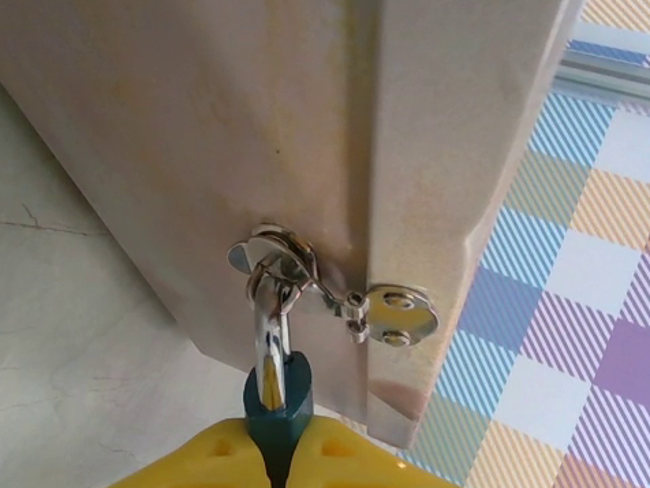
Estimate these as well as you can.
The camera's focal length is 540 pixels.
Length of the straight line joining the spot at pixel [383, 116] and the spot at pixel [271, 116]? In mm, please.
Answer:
17 mm.
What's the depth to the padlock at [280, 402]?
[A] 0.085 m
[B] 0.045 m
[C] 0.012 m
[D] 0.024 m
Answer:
[A] 0.085 m
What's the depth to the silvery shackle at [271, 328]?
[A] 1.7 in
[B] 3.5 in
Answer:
[B] 3.5 in
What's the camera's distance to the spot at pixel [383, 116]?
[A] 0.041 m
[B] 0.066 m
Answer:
[B] 0.066 m
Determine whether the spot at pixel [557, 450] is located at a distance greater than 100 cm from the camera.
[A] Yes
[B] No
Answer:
[B] No
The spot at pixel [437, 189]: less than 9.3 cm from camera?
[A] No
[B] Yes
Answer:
[B] Yes
